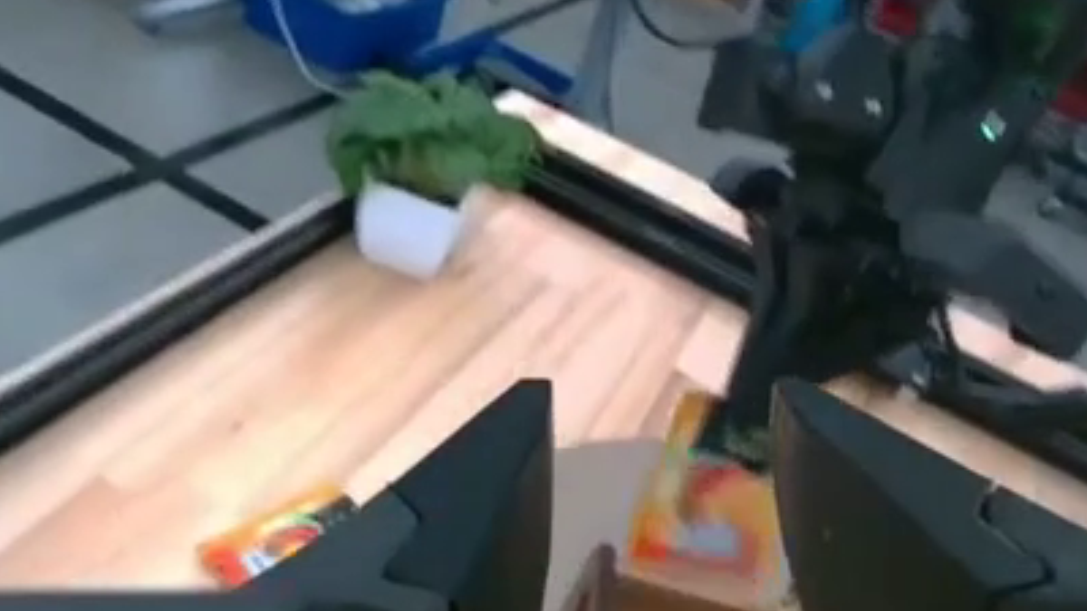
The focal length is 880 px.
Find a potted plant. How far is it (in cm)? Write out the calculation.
Location: (425, 142)
Edge pixels: (356, 219), (479, 92)
Apparent span = √((479 − 356)² + (219 − 92)²) = 177 px
True span ≈ 11.7 cm
Distance from the camera = focal length × true span ÷ apparent span = 880 × 11.7 ÷ 177 = 58.2 cm
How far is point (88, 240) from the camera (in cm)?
176.6
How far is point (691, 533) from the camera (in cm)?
34.2
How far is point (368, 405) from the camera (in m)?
0.508
